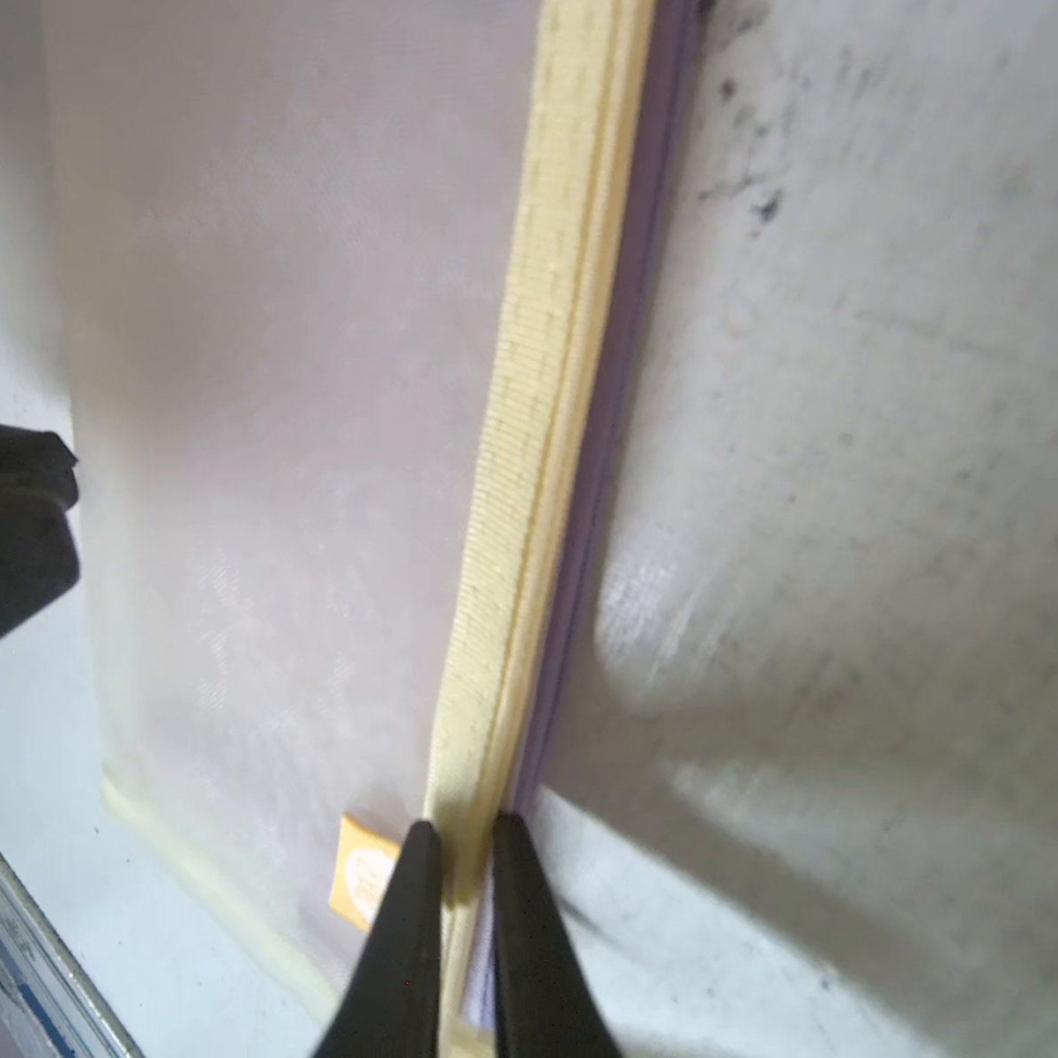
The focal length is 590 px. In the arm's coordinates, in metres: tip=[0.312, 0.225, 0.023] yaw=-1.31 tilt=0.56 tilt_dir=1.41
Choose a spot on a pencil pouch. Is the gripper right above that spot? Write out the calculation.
Pencil pouch: at (290, 413)
Going straight down, the gripper lands at: (494, 803)
Offset right in the picture ≈ -0.041 m
Offset up in the picture ≈ 0.064 m
Picture right, in the arm's axes = (cos(yaw), sin(yaw)) = (cos(-1.31), sin(-1.31)) = (0.258, -0.966)
Picture up, in the arm's axes = (-sin(yaw), cos(yaw)) = (0.966, 0.258)
Move = offset right × picture right + offset up × picture up = -0.041 × (0.258, -0.966) + 0.064 × (0.966, 0.258) = (0.051, 0.056) m
Target = tip + move = (0.312, 0.225) + (0.051, 0.056) = (0.363, 0.281) m
Length of the move = √(0.051² + 0.056²) = 0.076 m
Lined up (within 0.02 m)? 0.076 ≥ 0.02, so no
